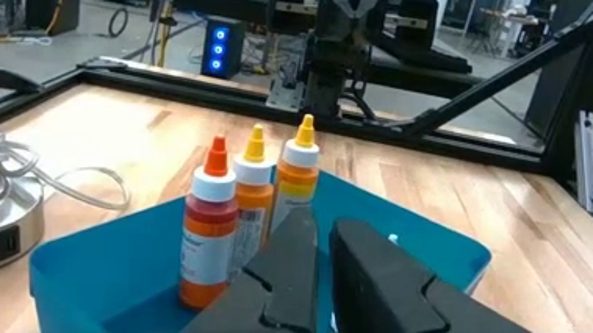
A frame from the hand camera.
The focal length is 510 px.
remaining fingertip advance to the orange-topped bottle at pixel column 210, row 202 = 20.2 cm
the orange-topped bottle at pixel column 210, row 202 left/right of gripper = Left
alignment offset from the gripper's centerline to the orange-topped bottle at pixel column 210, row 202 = Left: 5.8 cm, then down: 9.4 cm
